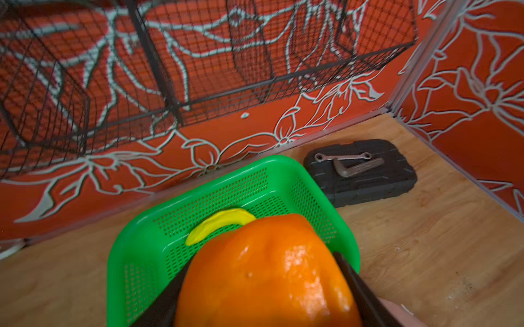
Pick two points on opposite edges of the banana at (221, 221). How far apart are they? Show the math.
Physical size ≈ 13.0 cm
Opposite edges: (188, 234), (248, 212)
Apparent size = √((248 − 188)² + (234 − 212)²) = 64 px
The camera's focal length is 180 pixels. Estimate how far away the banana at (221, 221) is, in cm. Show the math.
Depth = focal length × physical size ÷ apparent size = 180 × 13.0 ÷ 64 = 36.6 cm
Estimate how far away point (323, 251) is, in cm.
7.3
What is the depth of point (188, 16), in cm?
27.2
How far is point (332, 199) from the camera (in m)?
0.397
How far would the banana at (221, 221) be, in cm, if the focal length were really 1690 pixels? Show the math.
Depth = focal length × physical size ÷ apparent size = 1690 × 13.0 ÷ 64 = 343.3 cm
